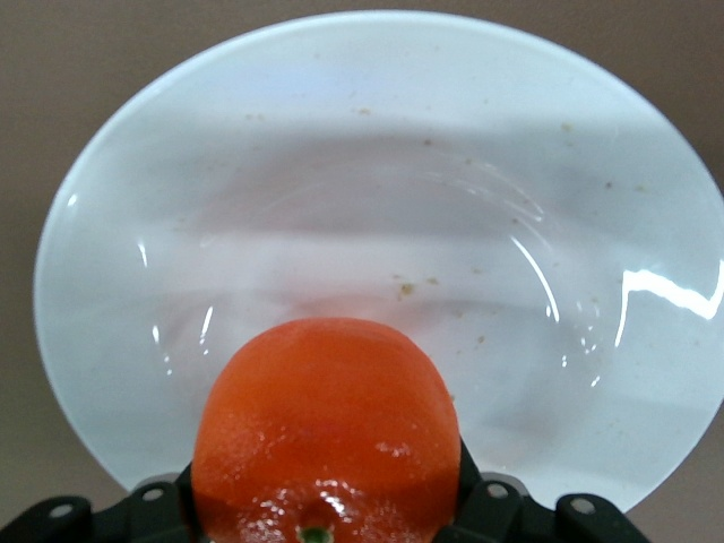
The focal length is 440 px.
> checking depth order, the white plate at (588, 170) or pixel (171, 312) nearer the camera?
The white plate at (588, 170).
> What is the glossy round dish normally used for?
Serving or holding food.
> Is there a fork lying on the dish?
No, there is not.
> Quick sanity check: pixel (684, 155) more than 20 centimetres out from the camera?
No.
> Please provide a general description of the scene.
A shiny, rounded orange-red item resembling a fruit or vegetable is positioned between black gripper fingers at the bottom of the view. Behind it is a glossy white dish marked with small brownish specks and bright reflections. The dish rests on a plain brown surface.
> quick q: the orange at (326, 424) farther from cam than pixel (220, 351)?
No.
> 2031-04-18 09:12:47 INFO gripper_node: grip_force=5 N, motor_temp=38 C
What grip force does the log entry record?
The log entry records a grip force of 5 N.
